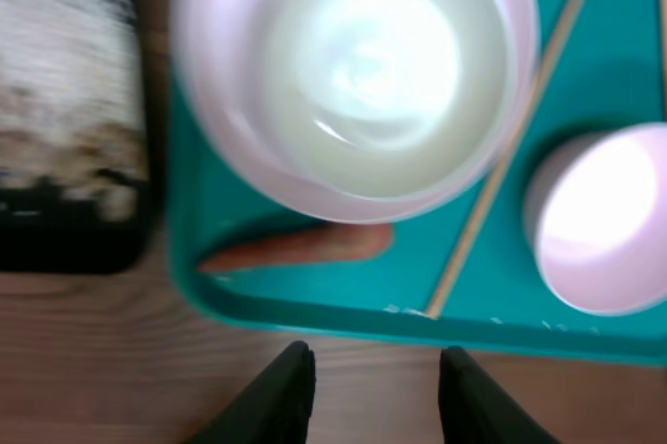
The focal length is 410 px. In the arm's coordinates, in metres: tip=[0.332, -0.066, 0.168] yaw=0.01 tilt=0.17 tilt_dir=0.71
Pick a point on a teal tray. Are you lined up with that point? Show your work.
Teal tray: pixel (358, 299)
Going straight down, the gripper lands at: (345, 197)
Error right in the image ≈ 0.011 m
Error up in the image ≈ -0.090 m
Image right, in the arm's axes = (cos(yaw), sin(yaw)) = (cos(0.01), sin(0.01)) = (1.000, 0.010)
Image up, in the arm's axes = (-sin(yaw), cos(yaw)) = (-0.010, 1.000)
Move = error right × image right + error up × image up = 0.011 × (1.000, 0.010) + (-0.090) × (-0.010, 1.000) = (0.012, -0.090) m
Goal = tip + move = (0.332, -0.066) + (0.012, -0.090) = (0.344, -0.156) m
Distance to move = √(0.012² + (-0.090)²) = 0.091 m
Lined up (within 0.02 m)? 0.091 ≥ 0.02, so no
